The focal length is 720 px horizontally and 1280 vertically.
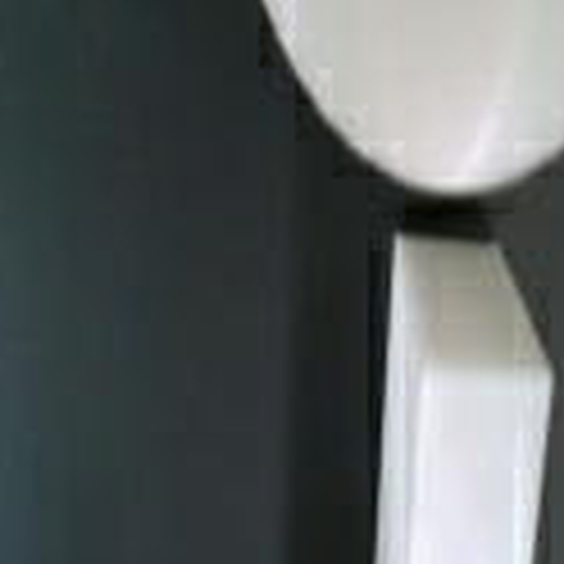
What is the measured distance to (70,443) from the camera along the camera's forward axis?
0.145m

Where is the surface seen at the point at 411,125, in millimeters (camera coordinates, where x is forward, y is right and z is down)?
(92, 17, -12)

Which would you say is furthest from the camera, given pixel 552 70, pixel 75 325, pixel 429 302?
pixel 75 325

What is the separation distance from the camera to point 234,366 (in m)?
0.141

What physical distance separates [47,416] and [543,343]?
98 millimetres

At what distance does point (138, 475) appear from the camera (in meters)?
0.147

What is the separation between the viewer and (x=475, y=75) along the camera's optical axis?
8.9cm

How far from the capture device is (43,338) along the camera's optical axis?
0.140 metres

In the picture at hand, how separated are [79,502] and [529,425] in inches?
3.51

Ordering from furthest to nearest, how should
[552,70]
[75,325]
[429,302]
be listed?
[75,325], [429,302], [552,70]

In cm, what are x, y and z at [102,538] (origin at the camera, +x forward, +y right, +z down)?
(15.0, -3.6, 2.9)

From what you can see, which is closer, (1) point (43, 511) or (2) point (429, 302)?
(2) point (429, 302)

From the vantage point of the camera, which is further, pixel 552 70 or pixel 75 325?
pixel 75 325

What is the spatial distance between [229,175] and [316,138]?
1.6cm

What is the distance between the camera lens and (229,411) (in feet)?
0.471

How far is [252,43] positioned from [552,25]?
0.186ft

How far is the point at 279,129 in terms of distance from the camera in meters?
0.131

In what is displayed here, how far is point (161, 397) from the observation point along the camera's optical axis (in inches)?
5.63

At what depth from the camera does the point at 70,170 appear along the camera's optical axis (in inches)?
5.23

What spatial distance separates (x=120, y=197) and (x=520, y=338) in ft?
0.237

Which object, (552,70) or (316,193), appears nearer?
(552,70)

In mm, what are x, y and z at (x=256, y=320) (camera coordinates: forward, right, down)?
(139, -5, 4)
